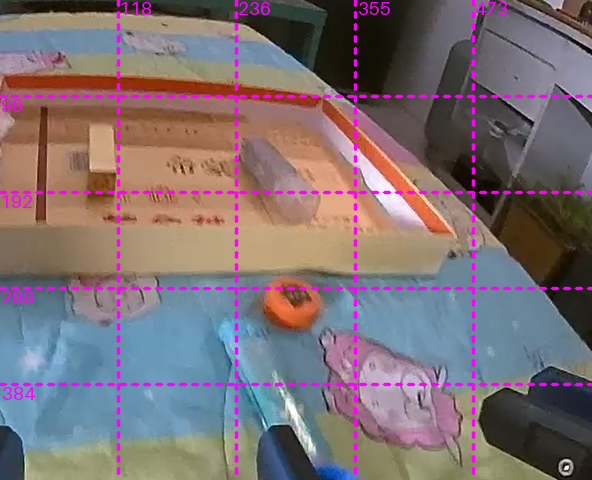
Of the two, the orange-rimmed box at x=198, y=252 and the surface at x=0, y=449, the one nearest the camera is the surface at x=0, y=449.
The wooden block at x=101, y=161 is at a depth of 12.4 inches.
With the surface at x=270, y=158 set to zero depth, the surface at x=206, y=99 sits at 3.4 inches.
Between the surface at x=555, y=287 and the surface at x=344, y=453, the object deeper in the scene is the surface at x=555, y=287.
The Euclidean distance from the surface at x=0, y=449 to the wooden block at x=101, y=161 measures 10.0 inches.
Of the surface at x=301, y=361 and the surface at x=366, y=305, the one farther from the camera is the surface at x=366, y=305.
